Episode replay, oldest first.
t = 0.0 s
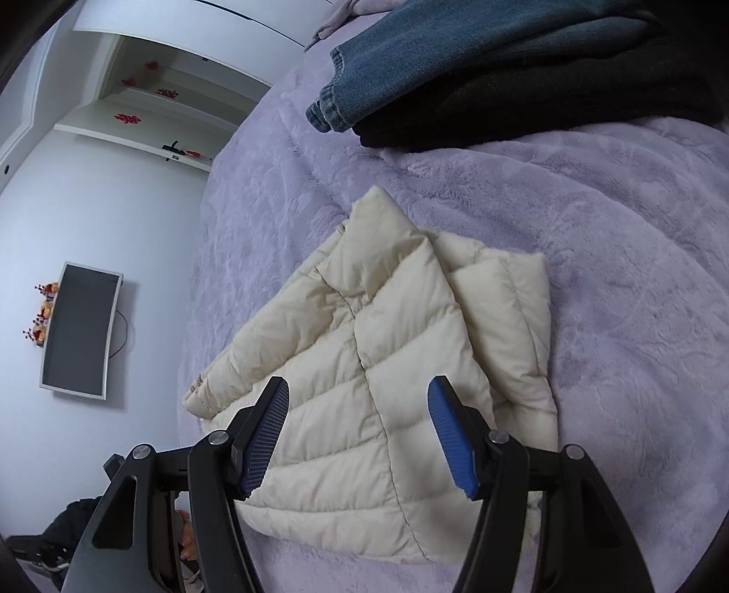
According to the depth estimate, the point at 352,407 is 0.182 meters from the camera.
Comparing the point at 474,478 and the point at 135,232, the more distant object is the point at 135,232.
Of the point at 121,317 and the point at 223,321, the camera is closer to the point at 223,321.
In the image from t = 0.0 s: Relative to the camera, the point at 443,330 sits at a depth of 0.151 meters.
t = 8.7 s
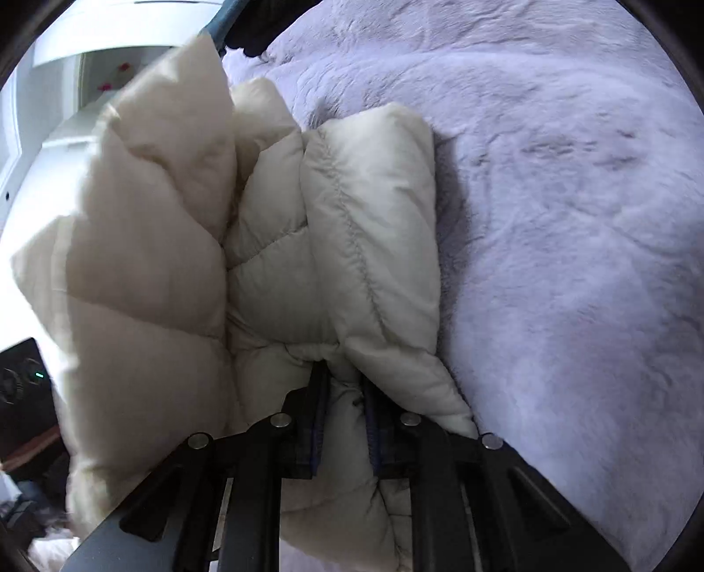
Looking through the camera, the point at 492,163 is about 0.073 meters away.
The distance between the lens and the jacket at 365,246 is 0.079 meters.
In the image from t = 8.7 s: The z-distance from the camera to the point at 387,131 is 0.074 meters.
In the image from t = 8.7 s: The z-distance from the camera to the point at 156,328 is 0.070 meters.
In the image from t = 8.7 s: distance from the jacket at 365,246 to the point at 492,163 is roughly 0.053 meters
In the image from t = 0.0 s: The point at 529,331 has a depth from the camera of 0.138 meters.
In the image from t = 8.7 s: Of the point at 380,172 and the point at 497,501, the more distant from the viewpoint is the point at 380,172.
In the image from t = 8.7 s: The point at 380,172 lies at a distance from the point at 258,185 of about 0.053 meters.
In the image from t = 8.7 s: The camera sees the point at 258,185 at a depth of 0.099 meters.
